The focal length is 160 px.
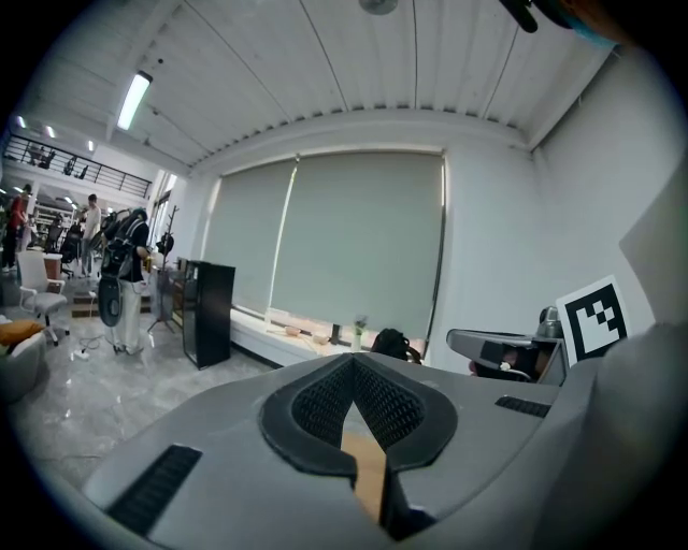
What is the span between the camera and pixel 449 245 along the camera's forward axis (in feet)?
4.045

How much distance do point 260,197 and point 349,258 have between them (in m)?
1.532

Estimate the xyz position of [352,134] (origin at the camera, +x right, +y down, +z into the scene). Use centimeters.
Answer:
(3.2, -152.8, 145.4)

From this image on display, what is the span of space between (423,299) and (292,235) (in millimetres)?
1498

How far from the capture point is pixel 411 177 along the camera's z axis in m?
1.438

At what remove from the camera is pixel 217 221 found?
7.066ft

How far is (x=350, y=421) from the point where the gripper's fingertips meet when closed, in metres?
1.416

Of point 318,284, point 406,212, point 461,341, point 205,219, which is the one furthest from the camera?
point 205,219

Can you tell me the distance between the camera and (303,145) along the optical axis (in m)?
1.619

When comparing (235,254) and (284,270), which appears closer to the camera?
(284,270)

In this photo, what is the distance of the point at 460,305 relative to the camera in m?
1.138

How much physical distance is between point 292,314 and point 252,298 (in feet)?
2.124

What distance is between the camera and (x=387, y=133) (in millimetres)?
1355

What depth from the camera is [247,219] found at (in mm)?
1952

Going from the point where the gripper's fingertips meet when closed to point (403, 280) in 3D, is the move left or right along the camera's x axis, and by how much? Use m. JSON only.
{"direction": "right", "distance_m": 0.489}

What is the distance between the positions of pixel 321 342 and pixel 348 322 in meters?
0.359

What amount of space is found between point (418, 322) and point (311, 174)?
1986 millimetres

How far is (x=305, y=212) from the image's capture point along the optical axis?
171.2 cm

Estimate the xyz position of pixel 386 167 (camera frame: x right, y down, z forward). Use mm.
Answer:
(391, -1128, 1502)

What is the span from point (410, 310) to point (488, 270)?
76.2cm

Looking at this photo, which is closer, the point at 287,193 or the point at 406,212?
the point at 406,212

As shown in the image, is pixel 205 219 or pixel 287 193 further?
pixel 205 219

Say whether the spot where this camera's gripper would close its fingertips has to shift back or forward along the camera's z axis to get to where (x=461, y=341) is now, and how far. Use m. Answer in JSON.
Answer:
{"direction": "forward", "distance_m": 0.043}

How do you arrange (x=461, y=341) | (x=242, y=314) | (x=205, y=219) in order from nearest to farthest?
(x=461, y=341) → (x=242, y=314) → (x=205, y=219)

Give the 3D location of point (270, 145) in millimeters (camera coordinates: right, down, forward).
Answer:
(-1039, -1704, 1689)

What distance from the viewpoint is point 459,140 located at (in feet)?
3.783

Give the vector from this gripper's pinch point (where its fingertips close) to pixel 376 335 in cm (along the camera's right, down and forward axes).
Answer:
(25.3, 52.9, 135.7)
